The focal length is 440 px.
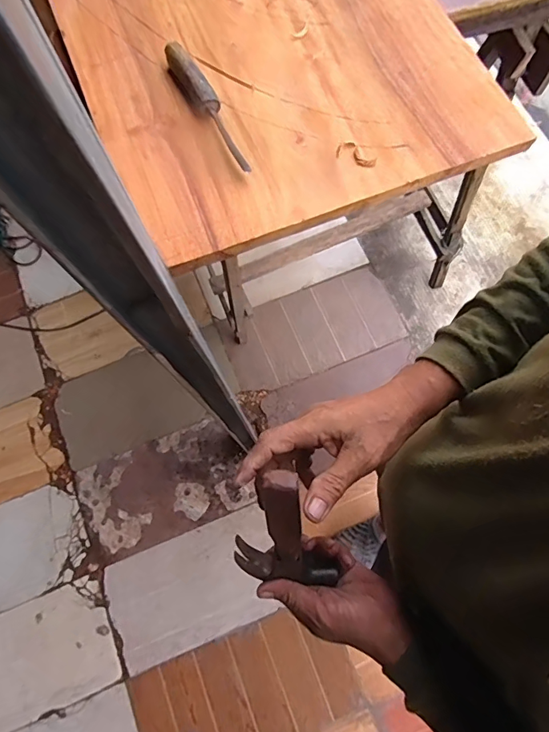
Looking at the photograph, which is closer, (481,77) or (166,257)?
(166,257)

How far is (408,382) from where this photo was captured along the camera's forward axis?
390mm

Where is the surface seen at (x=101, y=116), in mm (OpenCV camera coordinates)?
(-251, -361, 631)

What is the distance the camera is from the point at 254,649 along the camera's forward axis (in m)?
1.250

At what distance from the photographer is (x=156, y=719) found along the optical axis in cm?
120.3

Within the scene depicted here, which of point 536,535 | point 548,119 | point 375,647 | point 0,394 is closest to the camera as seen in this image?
point 536,535

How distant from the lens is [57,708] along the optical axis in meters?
1.214

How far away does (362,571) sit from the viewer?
46.6 cm

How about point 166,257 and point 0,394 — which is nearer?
point 166,257

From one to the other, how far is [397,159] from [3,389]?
1.431 metres

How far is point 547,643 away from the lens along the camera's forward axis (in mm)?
245

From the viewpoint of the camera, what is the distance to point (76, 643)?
1262mm

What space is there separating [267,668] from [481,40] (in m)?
1.636

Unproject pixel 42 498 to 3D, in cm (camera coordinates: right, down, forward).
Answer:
(-72.9, 41.6, 137.4)

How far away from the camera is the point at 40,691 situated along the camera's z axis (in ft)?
4.054

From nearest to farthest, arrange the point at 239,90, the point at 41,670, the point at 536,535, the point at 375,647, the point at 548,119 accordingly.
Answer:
the point at 536,535 < the point at 375,647 < the point at 239,90 < the point at 41,670 < the point at 548,119

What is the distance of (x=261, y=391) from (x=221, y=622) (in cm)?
69.7

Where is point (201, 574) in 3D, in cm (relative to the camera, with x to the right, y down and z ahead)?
(-21.9, 62.3, 130.9)

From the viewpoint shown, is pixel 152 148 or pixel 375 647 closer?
pixel 375 647

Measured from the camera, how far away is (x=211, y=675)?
1230mm

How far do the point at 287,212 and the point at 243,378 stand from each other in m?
0.942

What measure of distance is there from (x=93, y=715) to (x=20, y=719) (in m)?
0.200

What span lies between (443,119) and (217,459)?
3.599 ft
